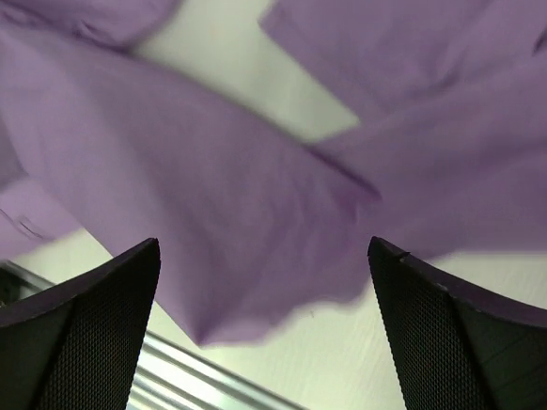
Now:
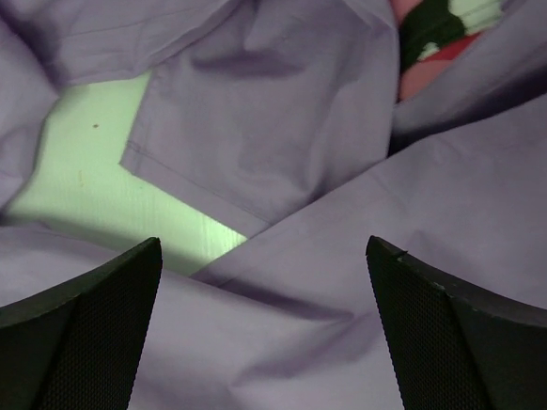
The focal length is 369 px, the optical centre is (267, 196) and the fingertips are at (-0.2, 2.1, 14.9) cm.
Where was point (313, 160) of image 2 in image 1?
[450, 52]
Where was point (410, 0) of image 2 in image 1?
out of view
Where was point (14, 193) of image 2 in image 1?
[149, 29]
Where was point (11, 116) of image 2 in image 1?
out of view
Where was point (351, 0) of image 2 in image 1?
out of view
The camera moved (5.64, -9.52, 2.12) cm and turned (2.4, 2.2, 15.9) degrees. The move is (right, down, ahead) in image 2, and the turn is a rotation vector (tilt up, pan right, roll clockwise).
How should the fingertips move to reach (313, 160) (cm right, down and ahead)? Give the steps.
In image 1: (450, 52)
Lens distortion: small
With the camera's turn undone = (450, 52) rotated by (-2.4, -2.2, -15.9) degrees = (387, 31)
Shift in y = 31 - 160 = -129 px
Pixels from centre = 31 - 196 = -165 px
Depth = (focal length * move down - pixels from centre * move ahead) / shift = (369 * (-9.52) - (-165) * 2.12) / (-129) = (-3512.88 - (-349.8)) / (-129) = -3163.08 / (-129) = 24.5 cm
Right of the camera = (x - centre x) * depth / focal length = (313 - 267) * 24.5 / 369 = 3.1 cm
Down from the camera = (y - centre y) * depth / focal length = (160 - 196) * 24.5 / 369 = -2.4 cm
From the fingertips = (right, down, depth) - fingertips = (3.1, -2.4, 24.5) - (-0.2, 2.1, 14.9) = (3.3, -4.5, 9.6) cm
Between the fingers? no
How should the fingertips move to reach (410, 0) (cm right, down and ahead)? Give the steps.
In image 1: out of view, so can't triangulate
Estimated depth ≈ 17.2 cm
Right of the camera ≈ 6.8 cm
Down from the camera ≈ -9.3 cm
From the fingertips = (right, down, depth) - fingertips = (6.8, -9.3, 17.2) - (-0.2, 2.1, 14.9) = (7.0, -11.4, 2.3) cm
Between the fingers? no
